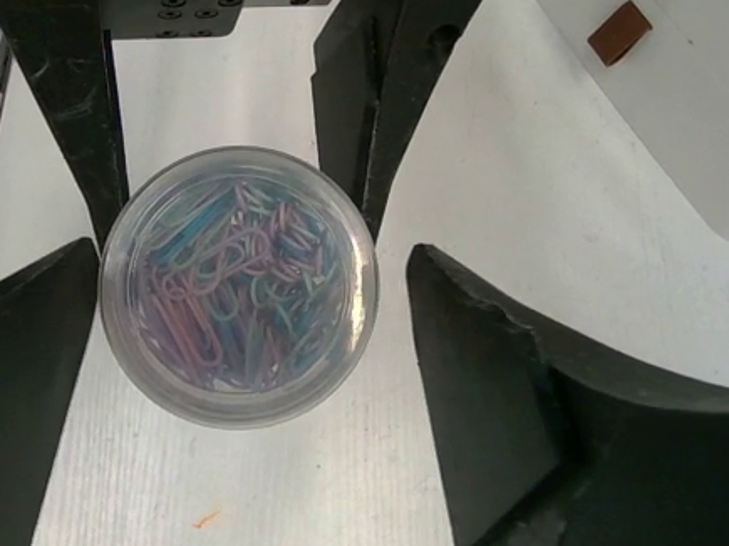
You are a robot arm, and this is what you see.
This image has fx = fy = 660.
The drawer located at (724, 163) lies ahead of the gripper tips, along the gripper axis, by 15cm.
Relative to the gripper, the drawer located at (724, 163) is on the right.
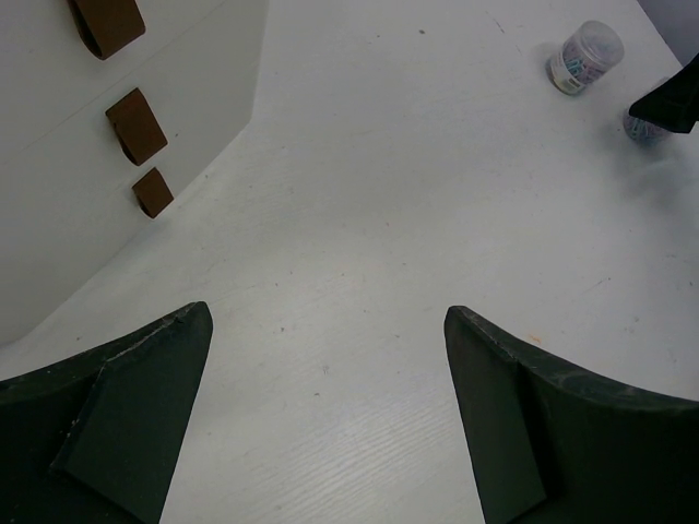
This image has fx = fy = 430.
The drawer located at (69, 207) lies ahead of the gripper tips, along the gripper axis, by 8cm.
Relative to the gripper, the drawer located at (69, 207) is on the left.
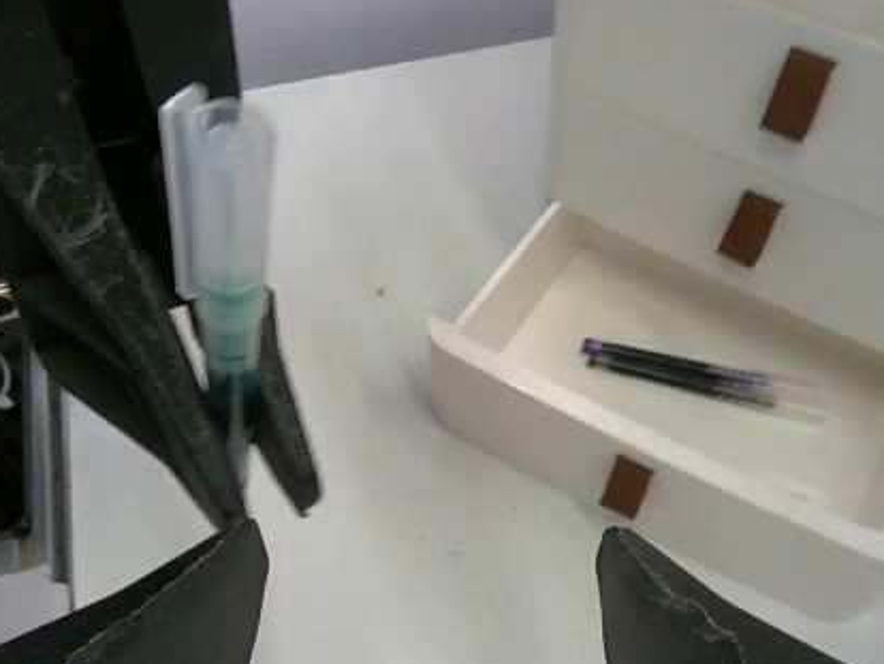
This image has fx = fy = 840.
The bottom drawer located at (780, 502) lies ahead of the gripper tips, along the gripper axis, by 15cm.
Relative to the gripper, the bottom drawer located at (780, 502) is on the right.
